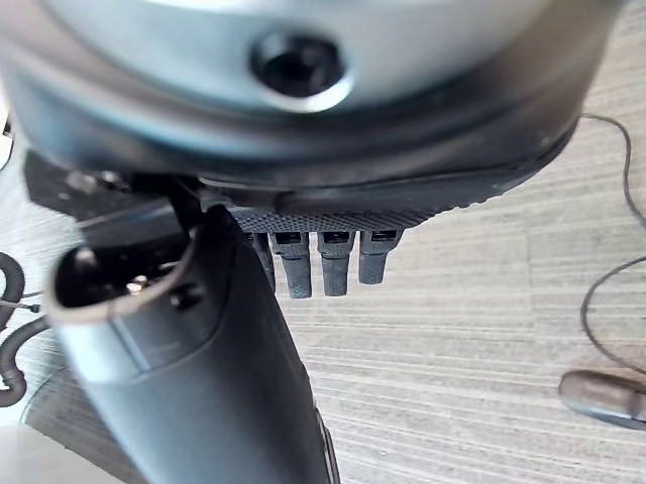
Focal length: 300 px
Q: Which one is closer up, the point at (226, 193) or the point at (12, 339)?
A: The point at (226, 193).
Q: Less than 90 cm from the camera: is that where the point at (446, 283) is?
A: Yes.
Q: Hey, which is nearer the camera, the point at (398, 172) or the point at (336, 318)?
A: The point at (398, 172).
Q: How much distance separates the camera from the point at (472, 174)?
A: Around 6.5 cm.
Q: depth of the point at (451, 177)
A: Around 6.5 cm.
